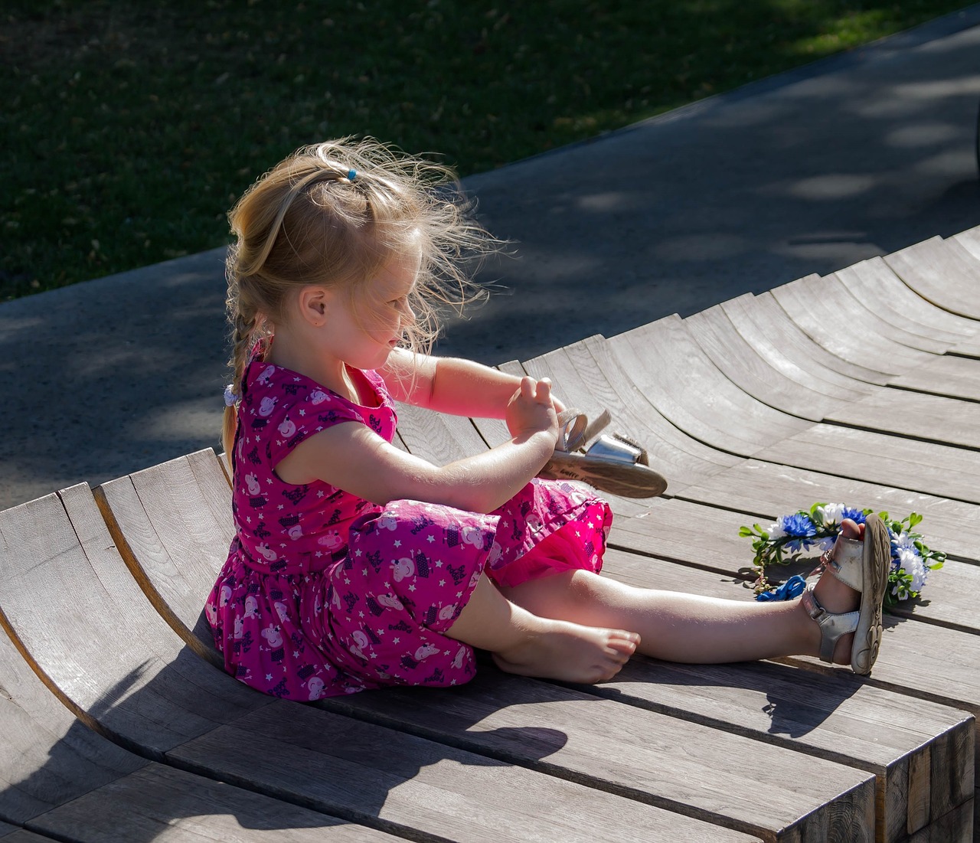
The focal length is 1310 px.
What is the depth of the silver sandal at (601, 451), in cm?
257.2
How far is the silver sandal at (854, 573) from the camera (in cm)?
224.4
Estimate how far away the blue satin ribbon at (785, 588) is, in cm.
256.6
